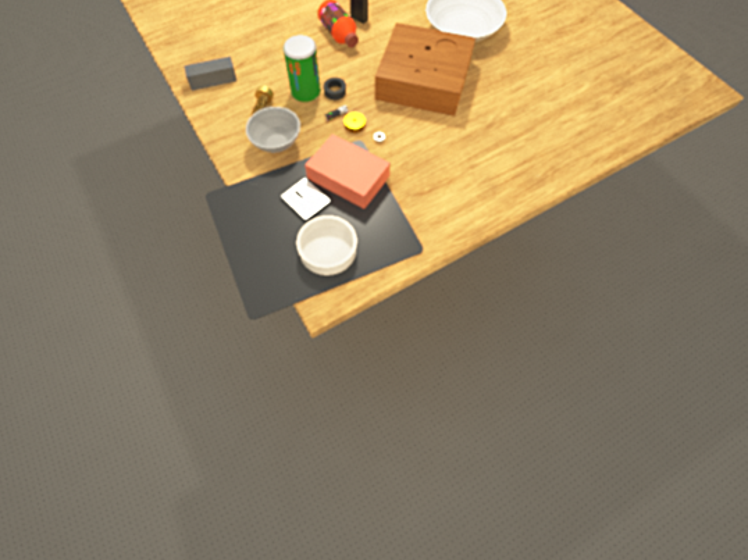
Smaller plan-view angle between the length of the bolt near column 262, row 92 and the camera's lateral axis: 79 degrees
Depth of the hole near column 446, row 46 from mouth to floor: 0.004 m
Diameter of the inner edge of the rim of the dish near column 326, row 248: 0.096 m
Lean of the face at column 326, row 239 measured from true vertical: 90 degrees
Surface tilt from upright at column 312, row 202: 89 degrees
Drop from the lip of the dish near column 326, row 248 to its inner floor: 0.027 m
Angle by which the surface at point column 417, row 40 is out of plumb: 89 degrees
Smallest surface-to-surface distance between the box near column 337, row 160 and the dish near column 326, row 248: 0.058 m
